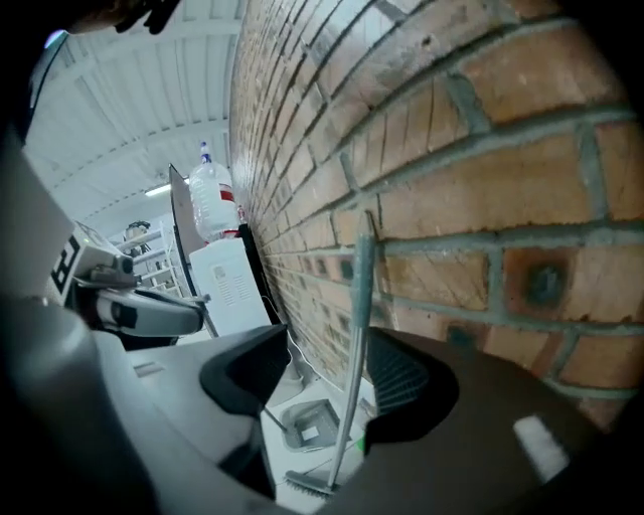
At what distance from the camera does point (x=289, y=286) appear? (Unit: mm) 587
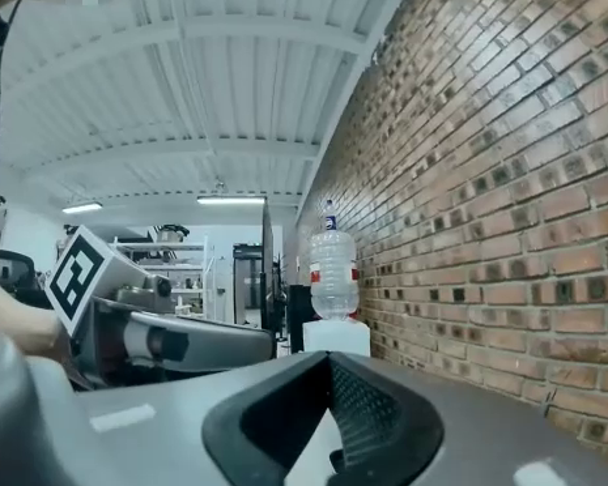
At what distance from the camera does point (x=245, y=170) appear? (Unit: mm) 3065
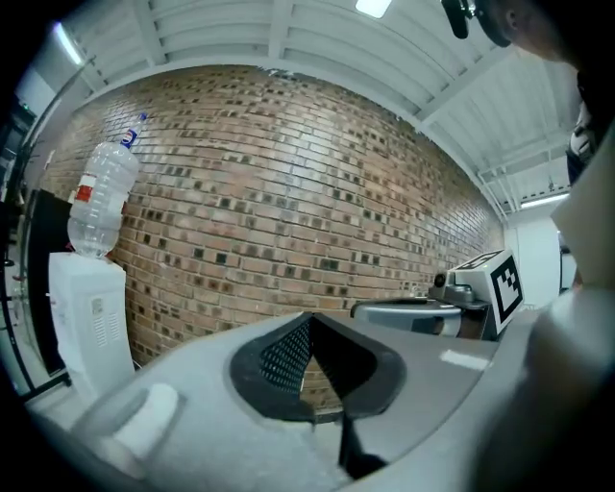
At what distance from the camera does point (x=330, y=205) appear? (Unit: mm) 694
